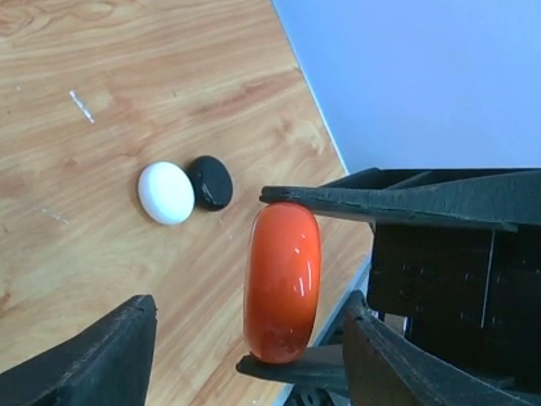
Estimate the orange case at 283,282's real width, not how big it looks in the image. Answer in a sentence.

The real-world width of the orange case at 283,282 is close to 0.020 m.

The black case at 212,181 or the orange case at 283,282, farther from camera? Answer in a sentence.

Ranking the black case at 212,181 and the orange case at 283,282 by depth, the farther comes out as the black case.

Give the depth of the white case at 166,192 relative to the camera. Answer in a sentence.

Measured from the camera, the white case at 166,192 is 0.392 m away.

